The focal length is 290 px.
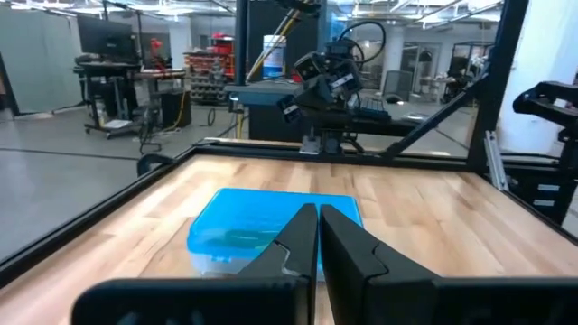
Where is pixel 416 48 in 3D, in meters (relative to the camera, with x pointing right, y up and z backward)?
(1.675, 1.569, -3.884)

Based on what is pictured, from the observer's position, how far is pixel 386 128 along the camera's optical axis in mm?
901

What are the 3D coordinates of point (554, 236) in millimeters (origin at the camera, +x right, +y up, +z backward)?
(423, -113, -465)

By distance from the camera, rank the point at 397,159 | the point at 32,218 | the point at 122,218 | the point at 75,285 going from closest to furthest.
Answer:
the point at 75,285 < the point at 122,218 < the point at 397,159 < the point at 32,218

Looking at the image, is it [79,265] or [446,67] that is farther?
[446,67]

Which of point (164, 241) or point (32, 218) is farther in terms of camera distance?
point (32, 218)

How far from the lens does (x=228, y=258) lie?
1.093ft

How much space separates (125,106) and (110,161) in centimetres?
137.8

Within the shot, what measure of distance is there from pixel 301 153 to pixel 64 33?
208.53 inches

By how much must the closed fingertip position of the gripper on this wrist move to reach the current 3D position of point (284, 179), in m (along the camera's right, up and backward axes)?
(-0.025, -0.011, -0.545)

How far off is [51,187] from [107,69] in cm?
204.9

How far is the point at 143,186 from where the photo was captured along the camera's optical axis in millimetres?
573

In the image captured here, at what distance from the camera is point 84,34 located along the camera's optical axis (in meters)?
3.555

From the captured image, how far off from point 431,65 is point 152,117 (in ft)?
12.873

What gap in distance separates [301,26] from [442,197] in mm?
1128

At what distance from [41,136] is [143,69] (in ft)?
5.055

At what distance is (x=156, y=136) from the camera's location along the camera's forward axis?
3796 millimetres

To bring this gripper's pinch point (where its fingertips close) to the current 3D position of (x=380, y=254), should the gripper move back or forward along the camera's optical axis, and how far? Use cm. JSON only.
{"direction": "back", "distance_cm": 4.2}

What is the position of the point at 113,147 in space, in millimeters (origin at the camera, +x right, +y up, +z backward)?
(-2080, 209, -3388)

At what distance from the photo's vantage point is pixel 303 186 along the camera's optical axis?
2.031ft

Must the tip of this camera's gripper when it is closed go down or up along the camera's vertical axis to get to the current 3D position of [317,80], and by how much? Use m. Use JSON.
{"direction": "up", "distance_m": 0.182}

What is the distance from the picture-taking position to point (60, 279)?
336 millimetres

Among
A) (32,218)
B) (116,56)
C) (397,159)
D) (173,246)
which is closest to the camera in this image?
(173,246)

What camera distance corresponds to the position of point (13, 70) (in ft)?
13.308

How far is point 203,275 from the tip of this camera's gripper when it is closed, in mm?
289

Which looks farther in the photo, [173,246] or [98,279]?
[173,246]

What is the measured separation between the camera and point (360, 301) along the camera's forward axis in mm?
61
